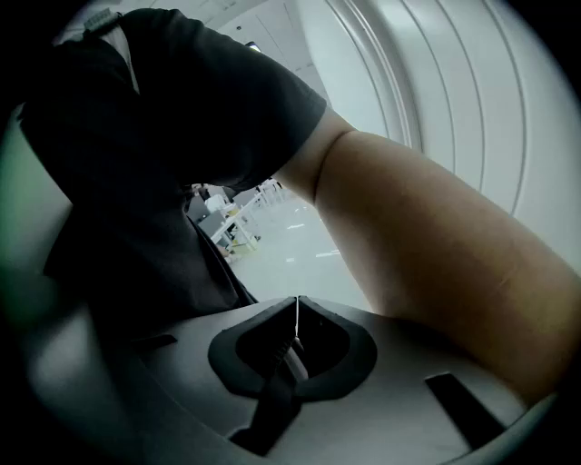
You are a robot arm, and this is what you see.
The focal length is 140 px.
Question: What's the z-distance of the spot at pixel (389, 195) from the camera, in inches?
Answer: around 2.9 inches

